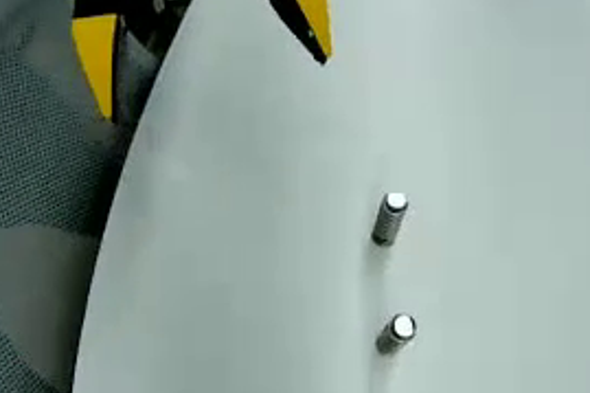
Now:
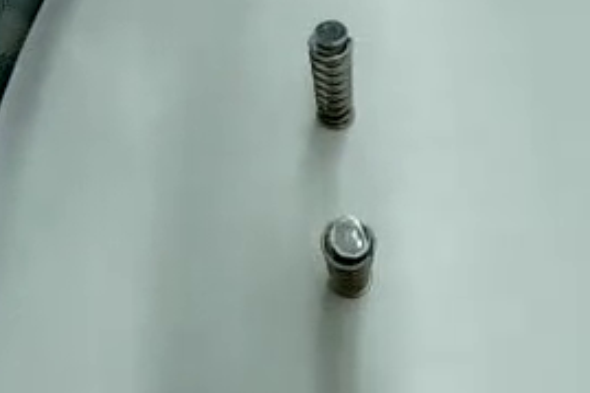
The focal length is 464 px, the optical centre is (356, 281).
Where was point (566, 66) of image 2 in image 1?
[536, 203]
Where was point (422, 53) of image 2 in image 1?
[440, 194]
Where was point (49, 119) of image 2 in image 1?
[169, 207]
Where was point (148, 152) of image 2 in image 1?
[254, 247]
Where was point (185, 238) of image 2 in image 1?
[283, 310]
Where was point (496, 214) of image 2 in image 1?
[481, 307]
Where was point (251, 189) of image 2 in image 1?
[328, 282]
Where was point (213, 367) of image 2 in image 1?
out of view
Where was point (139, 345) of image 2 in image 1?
[248, 378]
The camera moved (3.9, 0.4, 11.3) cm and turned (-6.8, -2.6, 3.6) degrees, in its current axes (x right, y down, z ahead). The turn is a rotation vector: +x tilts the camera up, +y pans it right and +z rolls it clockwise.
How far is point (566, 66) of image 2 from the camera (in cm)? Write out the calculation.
In image 1: (536, 203)
Lens distortion: too large to triangulate
Estimated depth ≈ 20.6 cm
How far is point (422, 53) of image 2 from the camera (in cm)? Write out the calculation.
In image 1: (440, 194)
Lens distortion: too large to triangulate
Estimated depth ≈ 20.5 cm
